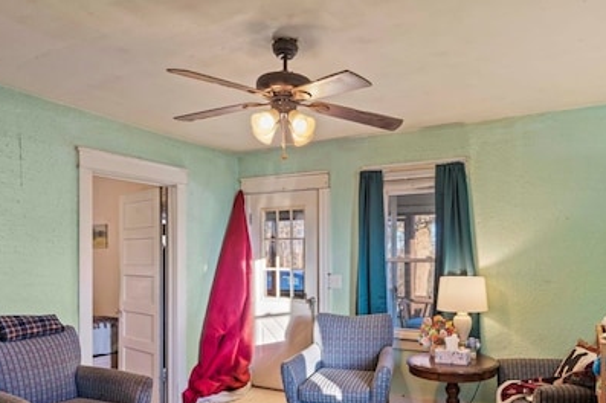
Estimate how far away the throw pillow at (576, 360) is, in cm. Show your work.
Edge pixels: (554, 372), (595, 372)
True span ≈ 24.1 cm
Apparent span = 595 - 554 = 41 px
Focal length ≈ 480 px
Depth = focal length × true span / apparent span = 480 × 24.1 / 41 = 282.1 cm
